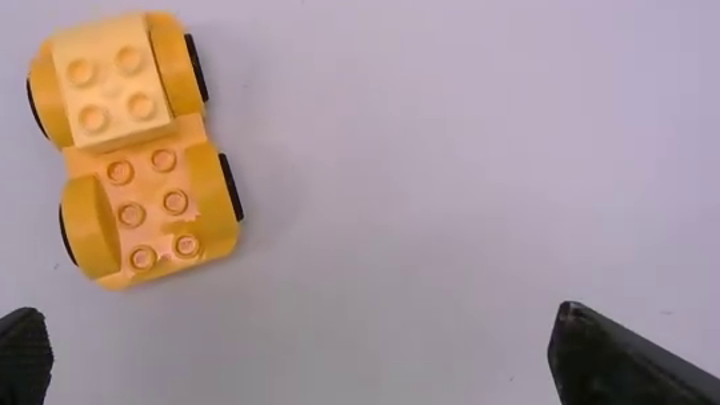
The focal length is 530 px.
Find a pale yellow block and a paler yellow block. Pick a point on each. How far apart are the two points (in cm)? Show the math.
Pale yellow block: pixel (108, 76), depth ≈ 17.2 cm
Paler yellow block: pixel (150, 207), depth ≈ 18.6 cm
Difference across the image ≈ 4.6 cm
Depth difference = 18.6 - 17.2 = 1.4 cm
Total distance = sqrt(difference across the image^2 + depth difference^2) = sqrt(4.6^2 + 1.4^2) = 4.8 cm
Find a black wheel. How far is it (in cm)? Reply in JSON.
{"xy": [223, 160], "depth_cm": 18.7}
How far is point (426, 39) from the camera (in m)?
0.23
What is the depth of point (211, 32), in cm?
22.0
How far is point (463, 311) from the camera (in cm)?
21.4
